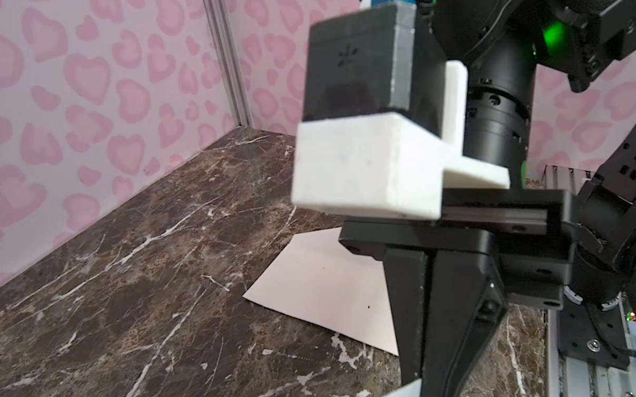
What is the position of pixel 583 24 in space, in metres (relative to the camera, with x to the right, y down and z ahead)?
(0.126, -0.077, 0.153)

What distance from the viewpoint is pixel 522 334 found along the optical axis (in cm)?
37.6

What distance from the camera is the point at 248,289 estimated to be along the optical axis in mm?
486

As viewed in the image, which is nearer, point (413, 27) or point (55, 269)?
point (413, 27)

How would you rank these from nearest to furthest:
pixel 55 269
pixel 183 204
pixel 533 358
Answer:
1. pixel 533 358
2. pixel 55 269
3. pixel 183 204

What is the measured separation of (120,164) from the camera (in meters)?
0.72

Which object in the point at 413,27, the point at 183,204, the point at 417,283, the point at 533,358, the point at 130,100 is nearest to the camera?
the point at 413,27

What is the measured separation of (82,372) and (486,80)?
1.609 feet

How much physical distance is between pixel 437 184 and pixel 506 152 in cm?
8.7

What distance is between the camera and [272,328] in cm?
43.6

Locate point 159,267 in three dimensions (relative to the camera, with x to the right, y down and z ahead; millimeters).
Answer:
(-222, 95, 548)

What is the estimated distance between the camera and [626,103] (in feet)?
1.76

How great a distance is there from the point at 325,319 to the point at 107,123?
518 millimetres

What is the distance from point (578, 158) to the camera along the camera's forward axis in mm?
616

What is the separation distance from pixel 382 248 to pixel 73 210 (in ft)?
2.18

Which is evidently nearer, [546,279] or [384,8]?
[384,8]

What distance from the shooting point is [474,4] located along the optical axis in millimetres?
145

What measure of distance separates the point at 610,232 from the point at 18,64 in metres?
0.78

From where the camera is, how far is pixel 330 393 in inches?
14.21

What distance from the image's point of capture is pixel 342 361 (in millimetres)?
387

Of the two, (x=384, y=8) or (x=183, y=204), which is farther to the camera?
(x=183, y=204)

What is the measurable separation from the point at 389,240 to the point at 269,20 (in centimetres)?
76.5

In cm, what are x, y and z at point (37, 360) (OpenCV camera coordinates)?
(-31.4, 17.5, 45.0)
